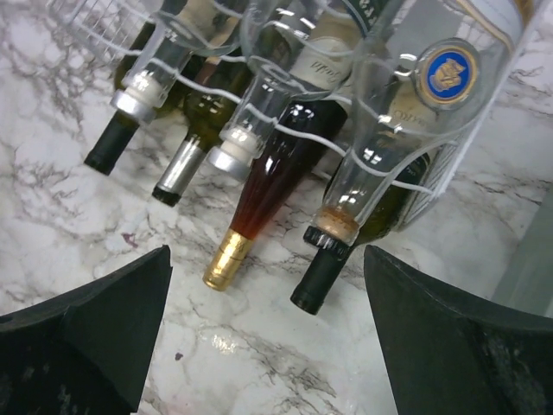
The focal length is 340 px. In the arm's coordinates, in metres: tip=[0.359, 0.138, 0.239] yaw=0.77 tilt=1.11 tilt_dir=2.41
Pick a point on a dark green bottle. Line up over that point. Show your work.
Dark green bottle: pixel (321, 274)
Where the gripper would land: (302, 274)
Offset right in the picture ≈ 0.018 m
Offset up in the picture ≈ -0.001 m
Picture right, in the arm's axes = (cos(yaw), sin(yaw)) = (cos(0.77), sin(0.77)) = (0.718, 0.696)
Picture up, in the arm's axes = (-sin(yaw), cos(yaw)) = (-0.696, 0.718)
Move = offset right × picture right + offset up × picture up = 0.018 × (0.718, 0.696) + (-0.001) × (-0.696, 0.718) = (0.014, 0.012) m
New position = tip + move = (0.359, 0.138) + (0.014, 0.012) = (0.373, 0.150) m
Length of the move = √(0.014² + 0.012²) = 0.018 m
Lined up already (within 0.02 m)? 0.018 < 0.02, so yes
